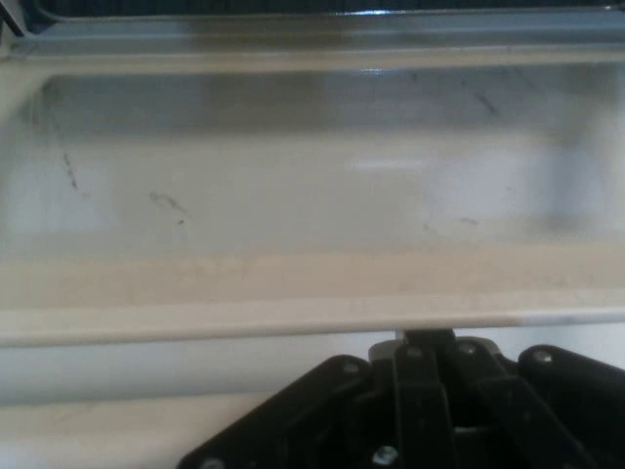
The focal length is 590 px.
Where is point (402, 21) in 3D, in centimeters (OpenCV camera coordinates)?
(5.4, -12.7, 35.6)

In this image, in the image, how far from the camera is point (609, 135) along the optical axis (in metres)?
0.385

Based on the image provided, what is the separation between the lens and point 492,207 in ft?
1.236

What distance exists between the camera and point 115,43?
0.360 metres

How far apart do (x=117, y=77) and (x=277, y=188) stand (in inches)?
4.72

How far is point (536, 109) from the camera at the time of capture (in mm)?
391

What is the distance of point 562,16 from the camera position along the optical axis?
0.357 metres

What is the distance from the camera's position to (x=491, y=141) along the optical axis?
388 millimetres

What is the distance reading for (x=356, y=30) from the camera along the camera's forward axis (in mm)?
360

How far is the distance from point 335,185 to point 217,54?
0.358 ft

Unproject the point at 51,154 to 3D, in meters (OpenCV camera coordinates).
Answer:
(-0.164, -0.050, 0.374)

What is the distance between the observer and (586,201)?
1.240 feet

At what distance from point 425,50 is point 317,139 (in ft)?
0.284

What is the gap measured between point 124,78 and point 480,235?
24.3 cm

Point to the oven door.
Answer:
[312,273]
